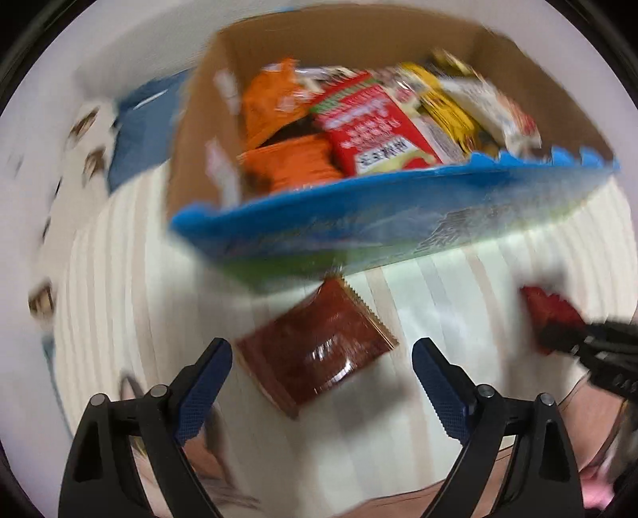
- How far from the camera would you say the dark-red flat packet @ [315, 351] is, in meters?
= 0.154
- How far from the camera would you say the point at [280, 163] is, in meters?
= 0.155
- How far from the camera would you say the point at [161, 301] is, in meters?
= 0.158
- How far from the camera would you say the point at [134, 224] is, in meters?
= 0.171
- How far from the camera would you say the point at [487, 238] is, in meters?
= 0.163
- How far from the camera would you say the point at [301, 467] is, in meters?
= 0.134
